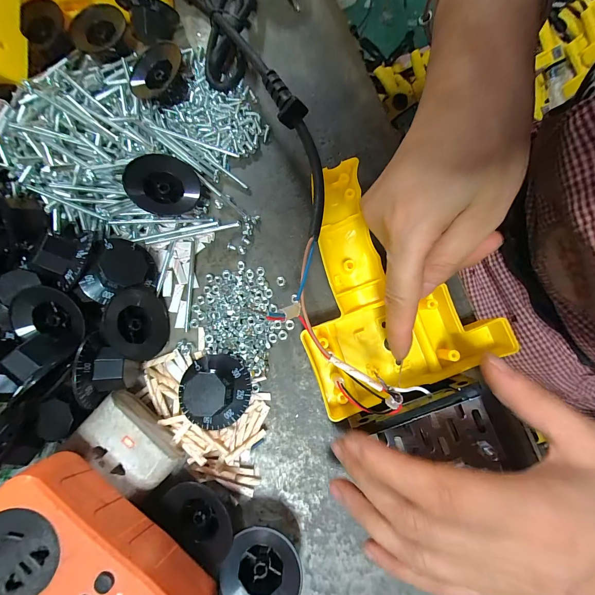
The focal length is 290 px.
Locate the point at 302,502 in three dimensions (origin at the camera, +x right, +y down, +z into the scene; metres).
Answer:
(0.004, 0.136, 0.193)

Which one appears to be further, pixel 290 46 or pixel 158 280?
pixel 290 46

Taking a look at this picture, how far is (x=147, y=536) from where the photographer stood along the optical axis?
0.158 meters

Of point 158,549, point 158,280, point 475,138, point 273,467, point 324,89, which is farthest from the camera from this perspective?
point 324,89

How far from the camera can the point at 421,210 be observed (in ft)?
0.436

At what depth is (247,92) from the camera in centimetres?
24.8

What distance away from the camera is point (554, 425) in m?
0.136

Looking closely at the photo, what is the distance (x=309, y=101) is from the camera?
245 millimetres

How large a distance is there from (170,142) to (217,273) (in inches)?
4.38

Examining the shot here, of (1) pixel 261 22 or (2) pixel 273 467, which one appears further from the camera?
(1) pixel 261 22

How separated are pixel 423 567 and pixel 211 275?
8.22 inches

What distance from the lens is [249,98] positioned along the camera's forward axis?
24.8 cm

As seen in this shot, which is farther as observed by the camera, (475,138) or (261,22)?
(261,22)

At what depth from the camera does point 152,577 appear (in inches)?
5.61

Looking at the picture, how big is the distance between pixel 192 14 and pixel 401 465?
0.391 meters

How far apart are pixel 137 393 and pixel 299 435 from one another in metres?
0.120

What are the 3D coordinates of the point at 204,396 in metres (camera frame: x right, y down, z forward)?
(-0.058, 0.061, 0.178)

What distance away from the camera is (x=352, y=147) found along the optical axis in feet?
0.785

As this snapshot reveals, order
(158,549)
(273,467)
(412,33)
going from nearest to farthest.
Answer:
(158,549), (273,467), (412,33)

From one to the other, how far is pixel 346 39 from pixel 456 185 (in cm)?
21.9

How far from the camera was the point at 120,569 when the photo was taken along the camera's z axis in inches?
5.51

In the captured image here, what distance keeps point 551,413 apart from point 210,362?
7.54 inches

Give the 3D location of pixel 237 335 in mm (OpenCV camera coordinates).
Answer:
(-43, 28, 208)
